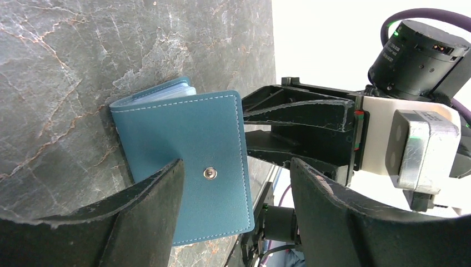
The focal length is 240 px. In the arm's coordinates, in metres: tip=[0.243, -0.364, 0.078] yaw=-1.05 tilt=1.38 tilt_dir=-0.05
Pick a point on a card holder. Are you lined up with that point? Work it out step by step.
Card holder: pixel (187, 128)
Going straight down, the gripper lands at: (216, 164)
Offset right in the picture: about -0.016 m
Offset up in the picture: about 0.022 m
Picture right, in the arm's axes = (cos(yaw), sin(yaw)) = (cos(-1.05), sin(-1.05)) = (0.498, -0.867)
Picture up, in the arm's axes = (-sin(yaw), cos(yaw)) = (0.867, 0.498)
Move = offset right * picture right + offset up * picture up = -0.016 * (0.498, -0.867) + 0.022 * (0.867, 0.498) = (0.011, 0.025) m
Goal = tip + move = (0.243, -0.364) + (0.011, 0.025) = (0.254, -0.339) m
Distance to move = sqrt(0.011^2 + 0.025^2) = 0.027 m
Lined up (within 0.02 m)? 0.027 >= 0.02, so no
